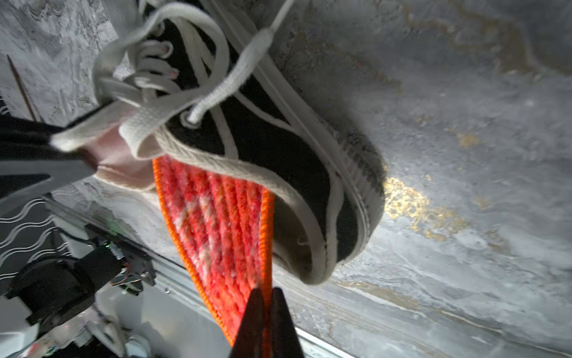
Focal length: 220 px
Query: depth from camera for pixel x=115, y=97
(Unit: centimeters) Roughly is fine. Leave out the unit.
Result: 9
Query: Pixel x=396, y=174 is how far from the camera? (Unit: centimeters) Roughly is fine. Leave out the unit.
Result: 16
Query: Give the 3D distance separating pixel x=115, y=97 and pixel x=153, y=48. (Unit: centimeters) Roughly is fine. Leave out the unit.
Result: 3
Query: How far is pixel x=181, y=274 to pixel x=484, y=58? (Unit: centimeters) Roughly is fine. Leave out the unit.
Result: 41
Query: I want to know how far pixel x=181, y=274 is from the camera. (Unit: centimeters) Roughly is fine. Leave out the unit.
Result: 35
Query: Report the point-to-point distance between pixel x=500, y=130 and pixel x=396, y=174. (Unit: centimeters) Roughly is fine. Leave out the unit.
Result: 5
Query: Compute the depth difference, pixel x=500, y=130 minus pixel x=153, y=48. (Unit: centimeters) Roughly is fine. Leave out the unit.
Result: 3
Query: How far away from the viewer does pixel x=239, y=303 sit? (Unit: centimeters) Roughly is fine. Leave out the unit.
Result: 11
